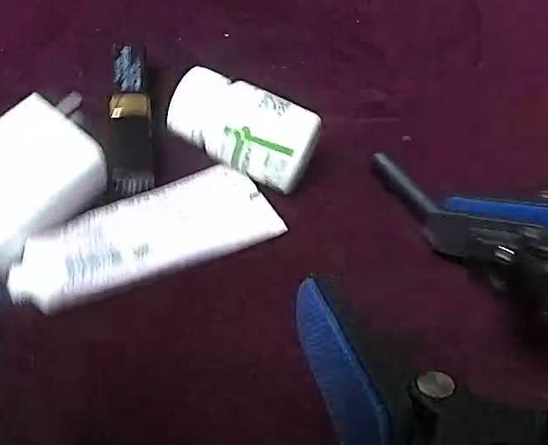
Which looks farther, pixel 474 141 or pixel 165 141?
pixel 474 141

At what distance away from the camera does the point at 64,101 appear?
223mm

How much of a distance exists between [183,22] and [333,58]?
0.083 m

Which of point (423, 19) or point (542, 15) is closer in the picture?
point (423, 19)

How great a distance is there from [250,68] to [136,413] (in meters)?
0.169

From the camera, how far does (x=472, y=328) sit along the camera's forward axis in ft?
0.690

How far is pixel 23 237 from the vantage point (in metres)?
0.169

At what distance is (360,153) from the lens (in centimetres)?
24.1

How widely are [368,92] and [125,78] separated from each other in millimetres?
123

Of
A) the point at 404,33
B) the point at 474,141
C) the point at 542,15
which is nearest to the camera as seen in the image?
the point at 474,141

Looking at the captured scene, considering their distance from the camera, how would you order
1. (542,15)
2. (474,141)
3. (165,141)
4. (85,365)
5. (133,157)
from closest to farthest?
(85,365), (133,157), (165,141), (474,141), (542,15)

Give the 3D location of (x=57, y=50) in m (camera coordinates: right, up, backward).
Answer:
(-0.107, 0.086, -0.237)

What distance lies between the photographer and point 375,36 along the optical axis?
28.3cm

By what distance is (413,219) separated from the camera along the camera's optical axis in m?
0.229

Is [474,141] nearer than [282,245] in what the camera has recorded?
No

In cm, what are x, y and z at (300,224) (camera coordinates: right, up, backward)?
(1.1, -0.1, -21.8)

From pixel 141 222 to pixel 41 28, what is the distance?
0.134 metres

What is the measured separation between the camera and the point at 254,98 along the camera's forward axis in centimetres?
20.4

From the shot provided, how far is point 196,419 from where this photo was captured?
6.84 inches

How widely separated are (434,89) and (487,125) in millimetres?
36

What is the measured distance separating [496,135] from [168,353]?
200 millimetres

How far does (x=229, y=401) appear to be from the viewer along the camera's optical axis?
17.9 cm

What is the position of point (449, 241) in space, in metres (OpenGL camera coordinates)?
(0.073, -0.010, -0.210)
